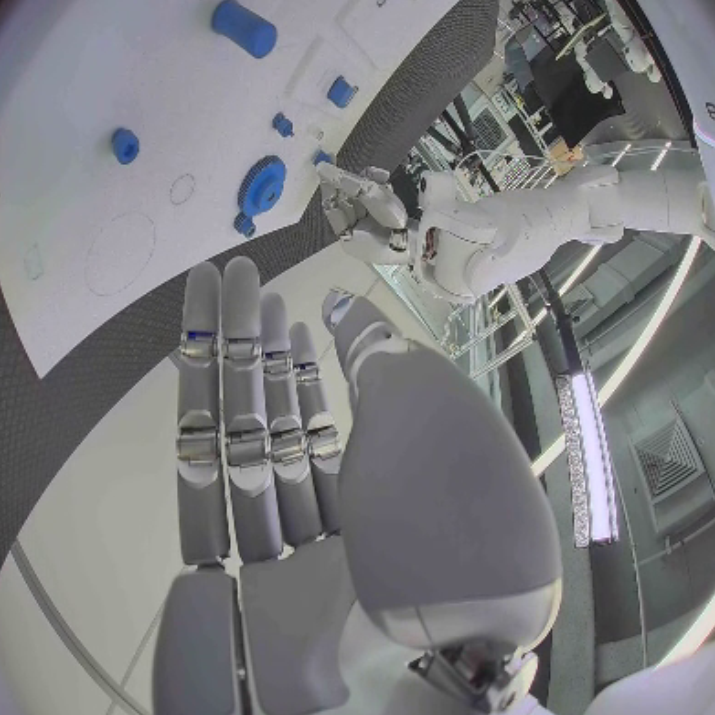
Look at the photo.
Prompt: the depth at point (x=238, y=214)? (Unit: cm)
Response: 25.2 cm.

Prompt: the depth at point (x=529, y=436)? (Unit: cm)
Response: 192.1 cm.

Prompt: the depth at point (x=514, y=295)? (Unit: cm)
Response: 109.2 cm.

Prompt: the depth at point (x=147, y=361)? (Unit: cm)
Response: 26.3 cm.

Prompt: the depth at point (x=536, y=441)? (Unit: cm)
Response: 184.3 cm.

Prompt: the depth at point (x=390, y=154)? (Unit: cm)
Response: 51.9 cm.

